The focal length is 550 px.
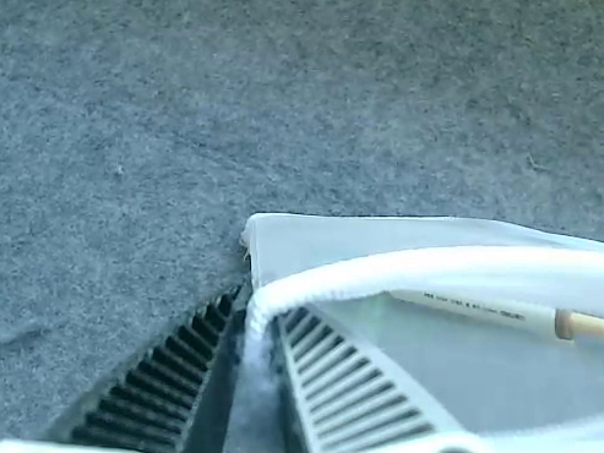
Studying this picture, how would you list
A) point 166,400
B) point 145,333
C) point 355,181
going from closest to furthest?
point 166,400
point 145,333
point 355,181

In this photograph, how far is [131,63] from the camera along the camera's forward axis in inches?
13.58

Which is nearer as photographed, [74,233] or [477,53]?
[74,233]

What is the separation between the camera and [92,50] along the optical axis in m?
0.35

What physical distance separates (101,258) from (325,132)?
0.493ft

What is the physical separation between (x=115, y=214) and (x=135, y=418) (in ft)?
0.79

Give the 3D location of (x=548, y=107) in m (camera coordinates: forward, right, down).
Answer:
(0.343, 0.149, -0.072)

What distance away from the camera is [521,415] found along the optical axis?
271 mm

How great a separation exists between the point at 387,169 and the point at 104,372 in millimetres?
194

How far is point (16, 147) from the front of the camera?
0.33 metres

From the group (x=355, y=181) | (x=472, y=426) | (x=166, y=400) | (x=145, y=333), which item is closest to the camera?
(x=166, y=400)

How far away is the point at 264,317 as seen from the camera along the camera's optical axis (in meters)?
0.12

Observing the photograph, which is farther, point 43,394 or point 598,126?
point 598,126

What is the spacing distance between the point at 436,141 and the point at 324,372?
0.25 m

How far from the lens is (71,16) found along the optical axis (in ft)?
1.16

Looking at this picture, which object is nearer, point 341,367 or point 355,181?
point 341,367

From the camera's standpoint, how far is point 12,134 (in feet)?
1.08

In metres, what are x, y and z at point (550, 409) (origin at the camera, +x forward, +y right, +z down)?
(0.272, 0.117, 0.086)

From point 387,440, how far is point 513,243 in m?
0.25

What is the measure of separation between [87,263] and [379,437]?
255 mm

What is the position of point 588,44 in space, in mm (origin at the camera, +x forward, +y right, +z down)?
(357, 180, -115)

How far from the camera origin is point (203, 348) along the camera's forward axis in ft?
0.37

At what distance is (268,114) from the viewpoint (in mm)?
337
